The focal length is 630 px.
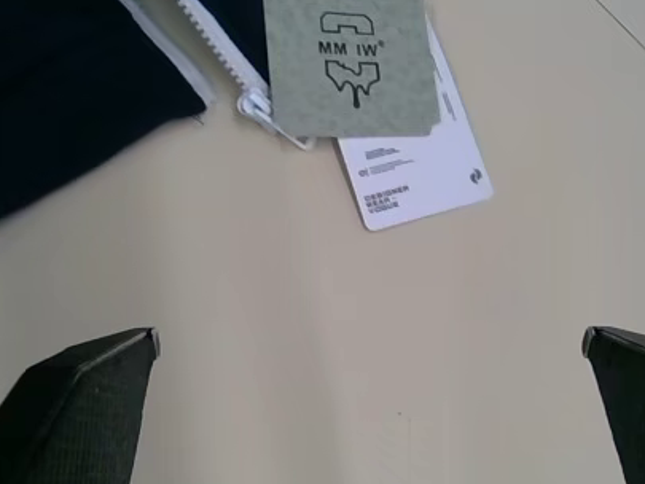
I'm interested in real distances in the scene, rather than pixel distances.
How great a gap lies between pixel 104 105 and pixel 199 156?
3.9 centimetres

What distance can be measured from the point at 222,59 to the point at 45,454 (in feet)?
0.686

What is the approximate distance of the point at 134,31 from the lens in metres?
0.243

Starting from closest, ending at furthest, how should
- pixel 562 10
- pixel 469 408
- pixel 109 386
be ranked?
pixel 109 386
pixel 469 408
pixel 562 10

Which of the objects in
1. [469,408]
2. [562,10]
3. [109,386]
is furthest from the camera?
[562,10]

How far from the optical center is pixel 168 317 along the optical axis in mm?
221

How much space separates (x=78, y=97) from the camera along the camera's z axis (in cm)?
23.1

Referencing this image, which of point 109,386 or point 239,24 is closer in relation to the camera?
point 109,386

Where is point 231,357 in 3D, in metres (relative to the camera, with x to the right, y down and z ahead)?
(-0.032, 0.041, 0.218)

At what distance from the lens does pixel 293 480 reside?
0.674ft

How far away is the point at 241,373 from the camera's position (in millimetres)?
217

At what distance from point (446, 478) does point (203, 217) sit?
0.129m

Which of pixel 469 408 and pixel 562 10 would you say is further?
pixel 562 10

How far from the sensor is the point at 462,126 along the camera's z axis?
0.896 feet

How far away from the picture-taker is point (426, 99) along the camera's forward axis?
273 millimetres

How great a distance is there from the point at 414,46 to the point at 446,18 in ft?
0.091

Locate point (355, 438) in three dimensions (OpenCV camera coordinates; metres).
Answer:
(0.012, 0.069, 0.214)

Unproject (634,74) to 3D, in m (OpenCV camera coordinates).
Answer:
(0.149, -0.080, 0.304)

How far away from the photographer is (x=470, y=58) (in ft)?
0.944

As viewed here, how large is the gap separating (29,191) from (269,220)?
0.085 m

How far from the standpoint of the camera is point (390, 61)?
273 millimetres

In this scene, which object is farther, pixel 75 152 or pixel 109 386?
pixel 75 152

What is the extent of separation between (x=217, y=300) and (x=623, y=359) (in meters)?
0.158
